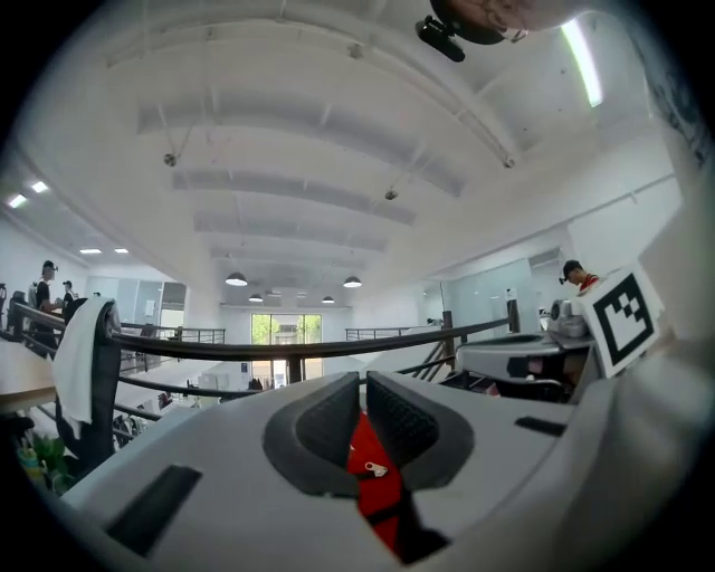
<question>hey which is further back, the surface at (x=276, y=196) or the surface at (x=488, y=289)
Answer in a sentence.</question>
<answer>I'd go with the surface at (x=488, y=289).</answer>
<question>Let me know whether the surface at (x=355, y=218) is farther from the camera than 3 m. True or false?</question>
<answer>true</answer>
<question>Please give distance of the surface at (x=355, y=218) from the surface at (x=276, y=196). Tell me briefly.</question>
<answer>About 1.93 m.</answer>
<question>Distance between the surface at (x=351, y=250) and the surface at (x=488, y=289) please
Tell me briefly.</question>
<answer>Roughly 4.30 m.</answer>
